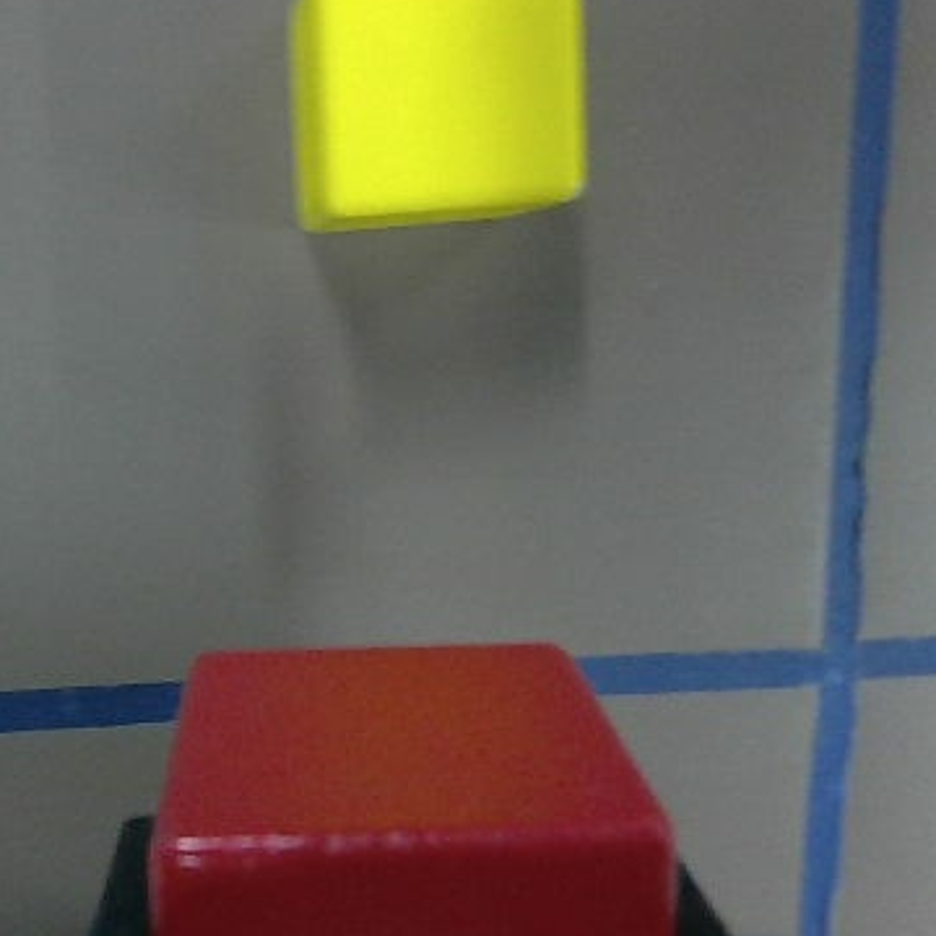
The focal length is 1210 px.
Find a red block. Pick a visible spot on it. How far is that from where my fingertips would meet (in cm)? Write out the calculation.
Where the fingertips would meet: at (383, 879), depth ≈ 16.0 cm
Red block: at (414, 856), depth ≈ 11.5 cm
Forward = object depth - fingertip depth = 11.5 - 16.0 = -4.5 cm
Right of the fingertips ≈ -0.1 cm
Down from the fingertips ≈ -1.8 cm
Total distance = sqrt(forward^2 + right^2 + down^2) = sqrt((-4.5)^2 + (-0.1)^2 + (-1.8)^2) = 4.8 cm
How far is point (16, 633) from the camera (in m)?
0.276
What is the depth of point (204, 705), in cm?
14.2
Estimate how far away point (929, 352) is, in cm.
29.1
